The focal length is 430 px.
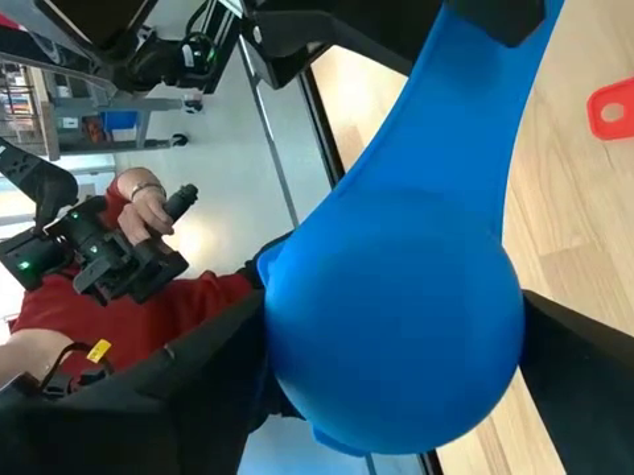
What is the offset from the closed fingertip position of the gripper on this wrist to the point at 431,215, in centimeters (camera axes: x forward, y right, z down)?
(-1.9, 0.2, -2.3)

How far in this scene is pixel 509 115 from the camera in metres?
0.11

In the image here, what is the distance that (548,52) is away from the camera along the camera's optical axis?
24.8cm

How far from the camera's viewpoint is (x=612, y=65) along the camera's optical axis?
8.60 inches

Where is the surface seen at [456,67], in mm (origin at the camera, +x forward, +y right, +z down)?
(106, 36, -43)

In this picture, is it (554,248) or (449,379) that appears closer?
(449,379)

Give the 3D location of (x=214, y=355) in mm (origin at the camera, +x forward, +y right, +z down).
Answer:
(71, -16, 19)

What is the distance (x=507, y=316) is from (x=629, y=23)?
0.22 metres

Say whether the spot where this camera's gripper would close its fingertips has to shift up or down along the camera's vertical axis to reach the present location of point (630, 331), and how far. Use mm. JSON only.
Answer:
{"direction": "down", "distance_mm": 38}

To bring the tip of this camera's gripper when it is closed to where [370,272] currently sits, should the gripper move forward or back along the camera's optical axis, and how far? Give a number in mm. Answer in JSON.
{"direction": "back", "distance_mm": 21}

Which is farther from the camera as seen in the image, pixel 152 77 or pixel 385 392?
pixel 152 77

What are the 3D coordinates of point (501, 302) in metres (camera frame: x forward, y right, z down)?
(0.084, 0.038, 0.013)

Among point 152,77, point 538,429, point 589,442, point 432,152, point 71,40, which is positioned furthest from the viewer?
point 152,77

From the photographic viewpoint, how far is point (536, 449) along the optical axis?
30.9 cm

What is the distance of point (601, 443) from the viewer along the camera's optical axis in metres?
0.07

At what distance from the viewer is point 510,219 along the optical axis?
11.59 inches

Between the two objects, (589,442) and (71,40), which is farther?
(71,40)

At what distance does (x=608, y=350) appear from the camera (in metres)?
0.07

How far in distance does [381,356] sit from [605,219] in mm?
221

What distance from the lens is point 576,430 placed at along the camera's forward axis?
0.08m

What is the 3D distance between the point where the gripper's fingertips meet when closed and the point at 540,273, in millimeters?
218

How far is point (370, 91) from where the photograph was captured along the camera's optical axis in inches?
15.96

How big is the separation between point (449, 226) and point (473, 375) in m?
0.03

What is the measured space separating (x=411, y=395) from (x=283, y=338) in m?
0.03

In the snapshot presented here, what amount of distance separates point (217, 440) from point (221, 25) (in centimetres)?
68.1

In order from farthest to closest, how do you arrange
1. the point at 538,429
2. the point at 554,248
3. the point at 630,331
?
the point at 538,429, the point at 554,248, the point at 630,331
